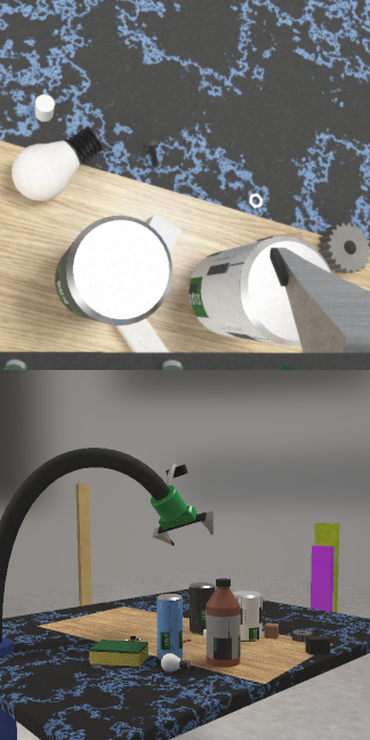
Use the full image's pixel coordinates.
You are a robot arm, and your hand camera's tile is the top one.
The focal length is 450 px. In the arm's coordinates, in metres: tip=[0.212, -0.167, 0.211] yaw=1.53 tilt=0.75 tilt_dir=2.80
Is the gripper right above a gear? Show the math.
Gear: pixel (348, 242)
Going straight down, the gripper lands at: (80, 272)
Gap right in the image ≈ 0.275 m
Gap up in the image ≈ 0.039 m
Image right, in the arm's axes = (cos(yaw), sin(yaw)) = (cos(1.53), sin(1.53)) = (0.041, 0.999)
Image up, in the arm's axes = (-sin(yaw), cos(yaw)) = (-0.999, 0.041)
Move = gap right × image right + gap up × image up = 0.275 × (0.041, 0.999) + 0.039 × (-0.999, 0.041) = (-0.028, 0.276) m
Target = tip + move = (0.212, -0.167) + (-0.028, 0.276) = (0.184, 0.109) m
Length of the move = √((-0.028)² + 0.276²) = 0.277 m
Lined up (within 0.02 m)? 0.277 ≥ 0.02, so no
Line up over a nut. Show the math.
Nut: pixel (257, 201)
Going straight down, the gripper lands at: (80, 272)
Gap right in the image ≈ 0.184 m
Gap up in the image ≈ 0.078 m
Image right, in the arm's axes = (cos(yaw), sin(yaw)) = (cos(1.53), sin(1.53)) = (0.041, 0.999)
Image up, in the arm's axes = (-sin(yaw), cos(yaw)) = (-0.999, 0.041)
Move = gap right × image right + gap up × image up = 0.184 × (0.041, 0.999) + 0.078 × (-0.999, 0.041) = (-0.070, 0.187) m
Target = tip + move = (0.212, -0.167) + (-0.070, 0.187) = (0.142, 0.020) m
Length of the move = √((-0.070)² + 0.187²) = 0.200 m
Lined up already (within 0.02 m)? 0.200 ≥ 0.02, so no
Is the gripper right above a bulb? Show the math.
Bulb: pixel (53, 164)
Going straight down, the gripper lands at: (80, 272)
Gap right in the image ≈ -0.016 m
Gap up in the image ≈ 0.087 m
Image right, in the arm's axes = (cos(yaw), sin(yaw)) = (cos(1.53), sin(1.53)) = (0.041, 0.999)
Image up, in the arm's axes = (-sin(yaw), cos(yaw)) = (-0.999, 0.041)
Move = gap right × image right + gap up × image up = -0.016 × (0.041, 0.999) + 0.087 × (-0.999, 0.041) = (-0.088, -0.012) m
Target = tip + move = (0.212, -0.167) + (-0.088, -0.012) = (0.124, -0.179) m
Length of the move = √((-0.088)² + (-0.012)²) = 0.089 m
Lined up (within 0.02 m)? 0.089 ≥ 0.02, so no
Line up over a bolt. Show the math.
Bolt: pixel (153, 153)
Going straight down, the gripper lands at: (80, 272)
Gap right in the image ≈ 0.077 m
Gap up in the image ≈ 0.116 m
Image right, in the arm's axes = (cos(yaw), sin(yaw)) = (cos(1.53), sin(1.53)) = (0.041, 0.999)
Image up, in the arm's axes = (-sin(yaw), cos(yaw)) = (-0.999, 0.041)
Move = gap right × image right + gap up × image up = 0.077 × (0.041, 0.999) + 0.116 × (-0.999, 0.041) = (-0.113, 0.082) m
Target = tip + move = (0.212, -0.167) + (-0.113, 0.082) = (0.099, -0.085) m
Length of the move = √((-0.113)² + 0.082²) = 0.140 m
Lined up already (within 0.02 m)? 0.140 ≥ 0.02, so no
